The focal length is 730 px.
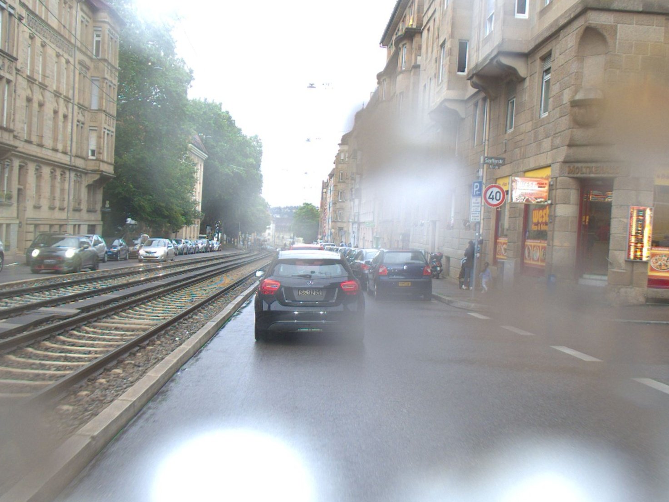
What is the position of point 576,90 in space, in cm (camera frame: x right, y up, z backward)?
(627, 397, -1901)

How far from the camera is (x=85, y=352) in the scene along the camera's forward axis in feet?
33.6

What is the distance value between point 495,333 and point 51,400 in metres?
8.24

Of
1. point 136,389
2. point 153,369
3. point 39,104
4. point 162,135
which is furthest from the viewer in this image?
point 162,135

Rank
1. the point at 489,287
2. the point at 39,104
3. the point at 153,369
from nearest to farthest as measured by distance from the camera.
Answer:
1. the point at 153,369
2. the point at 489,287
3. the point at 39,104

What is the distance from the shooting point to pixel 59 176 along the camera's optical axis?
48.0 m

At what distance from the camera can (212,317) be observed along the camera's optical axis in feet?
48.9

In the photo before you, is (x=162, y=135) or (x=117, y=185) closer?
(x=117, y=185)

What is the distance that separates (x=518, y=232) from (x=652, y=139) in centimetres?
576

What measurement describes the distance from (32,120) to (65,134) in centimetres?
642

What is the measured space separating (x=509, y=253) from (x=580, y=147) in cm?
575

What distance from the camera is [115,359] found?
9178mm

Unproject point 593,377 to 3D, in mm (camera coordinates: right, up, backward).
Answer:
(3095, -1441, -8777)

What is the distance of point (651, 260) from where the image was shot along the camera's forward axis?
18.6m

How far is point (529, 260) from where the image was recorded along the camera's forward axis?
23.0m

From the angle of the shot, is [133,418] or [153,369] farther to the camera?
[153,369]

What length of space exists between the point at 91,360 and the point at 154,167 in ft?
179

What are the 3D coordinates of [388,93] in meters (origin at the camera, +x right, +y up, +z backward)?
(4.55, 12.80, -62.38)

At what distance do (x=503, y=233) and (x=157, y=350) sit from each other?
1843cm

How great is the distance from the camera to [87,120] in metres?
53.2

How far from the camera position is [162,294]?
19.9m

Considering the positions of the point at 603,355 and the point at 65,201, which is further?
the point at 65,201

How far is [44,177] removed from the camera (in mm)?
45193
